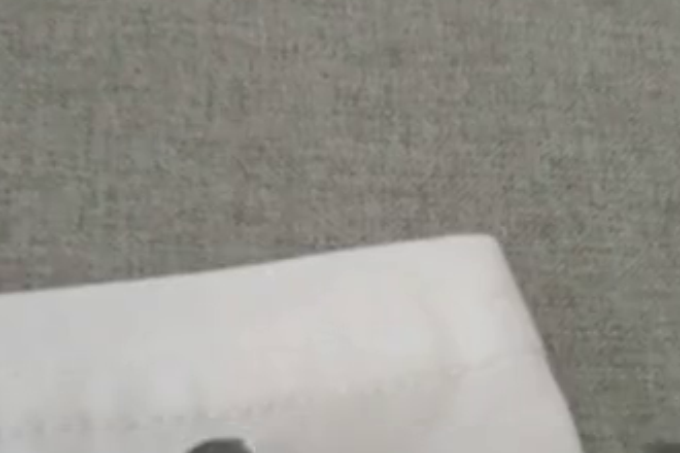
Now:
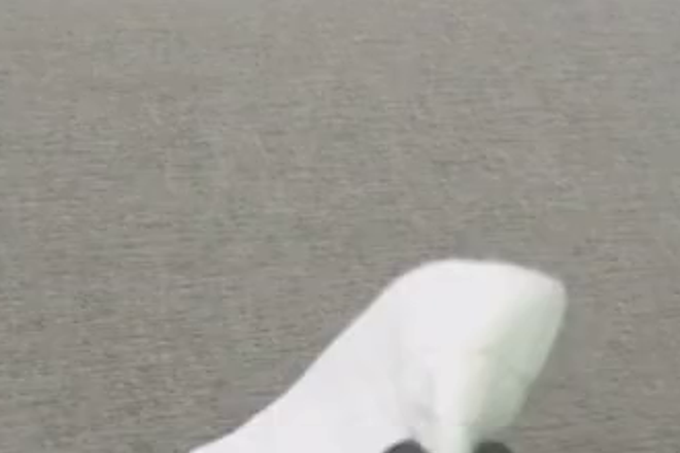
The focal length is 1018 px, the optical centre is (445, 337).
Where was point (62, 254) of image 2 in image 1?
out of view
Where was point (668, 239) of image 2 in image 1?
out of view
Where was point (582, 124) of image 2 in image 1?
out of view
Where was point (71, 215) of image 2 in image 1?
out of view
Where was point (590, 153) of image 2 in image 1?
out of view
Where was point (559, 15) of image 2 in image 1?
out of view
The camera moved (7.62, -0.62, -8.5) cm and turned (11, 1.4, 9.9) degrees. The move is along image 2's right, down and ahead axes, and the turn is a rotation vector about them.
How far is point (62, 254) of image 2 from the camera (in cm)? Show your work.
Same point in image 1: out of view, so can't triangulate
Depth ~ 23.9 cm
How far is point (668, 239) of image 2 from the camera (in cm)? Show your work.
Same point in image 1: out of view, so can't triangulate
Depth ~ 27.8 cm
